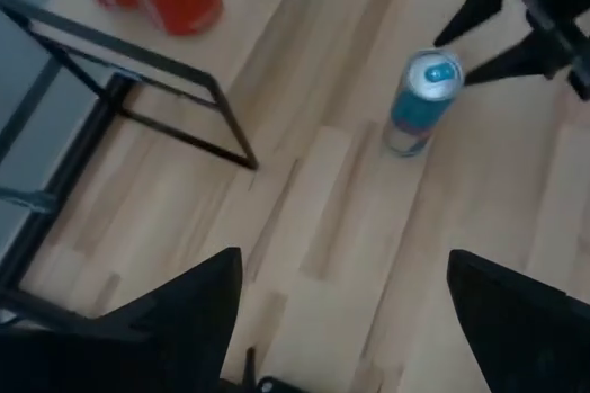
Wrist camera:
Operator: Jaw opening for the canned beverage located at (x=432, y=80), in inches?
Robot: About 1.8 inches.
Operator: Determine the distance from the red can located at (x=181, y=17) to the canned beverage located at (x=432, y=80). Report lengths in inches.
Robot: About 8.3 inches.
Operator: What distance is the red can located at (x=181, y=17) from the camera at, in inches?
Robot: About 11.3 inches.
